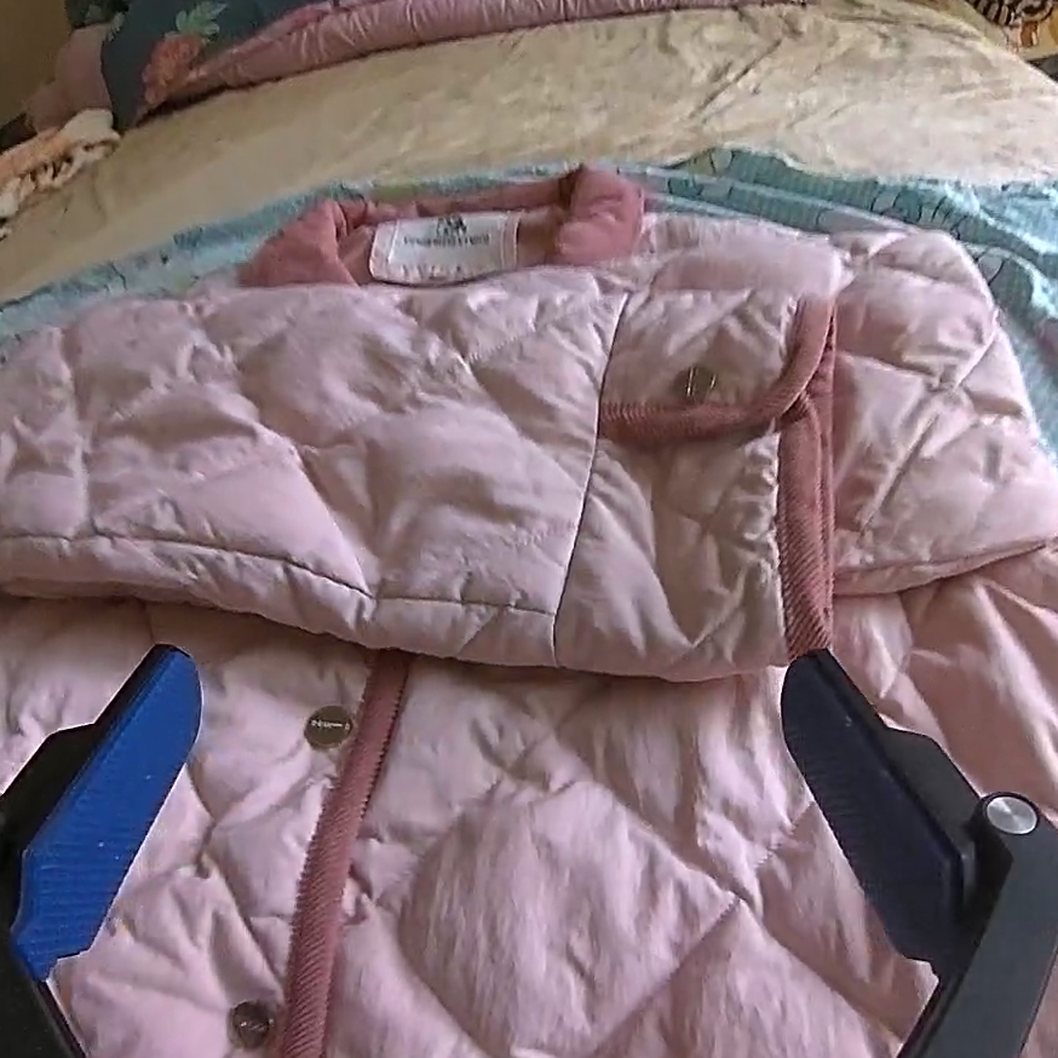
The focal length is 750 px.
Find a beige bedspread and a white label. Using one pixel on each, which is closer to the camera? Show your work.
Beige bedspread: at (862, 81), depth: about 63.6 cm
White label: at (432, 251), depth: about 43.1 cm
Depths: 43.1 < 63.6
Closer: white label
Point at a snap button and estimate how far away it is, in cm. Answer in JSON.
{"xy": [331, 726], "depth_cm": 21.4}
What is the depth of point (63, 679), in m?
0.238
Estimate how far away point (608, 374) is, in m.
0.260
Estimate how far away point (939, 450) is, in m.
0.219
